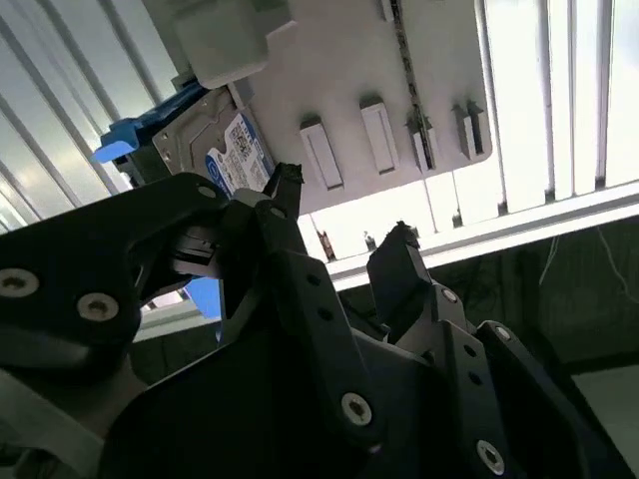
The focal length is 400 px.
**What's the extra depth of the disk located at [232, 150] beyond pixel [262, 231]? Report lengths in centimeters.**
Roughly 14 cm farther from the camera.

**Please tell me the depth of pixel [48, 287] as seen from the camera. Report lengths in centimeters.**
Maybe 6 cm.

**i need the depth for the plate located at [379, 60]
Report lengths in centimeters.**
Depth: 28 cm.

